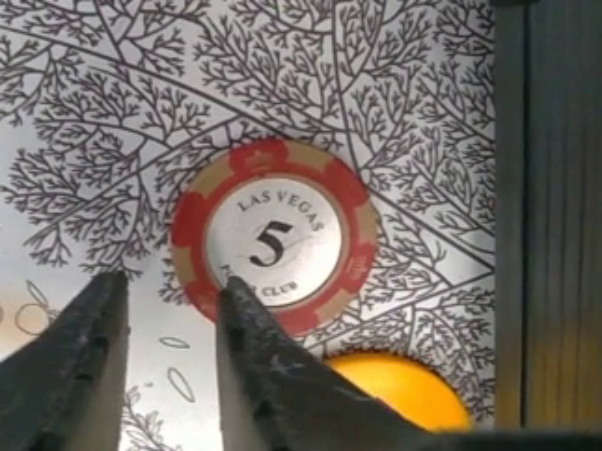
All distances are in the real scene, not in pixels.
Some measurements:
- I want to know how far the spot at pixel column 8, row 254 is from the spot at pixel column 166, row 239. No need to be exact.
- approx. 30 mm
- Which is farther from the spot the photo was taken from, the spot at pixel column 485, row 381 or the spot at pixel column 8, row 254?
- the spot at pixel column 485, row 381
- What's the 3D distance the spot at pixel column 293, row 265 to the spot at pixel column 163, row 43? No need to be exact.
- approx. 49 mm
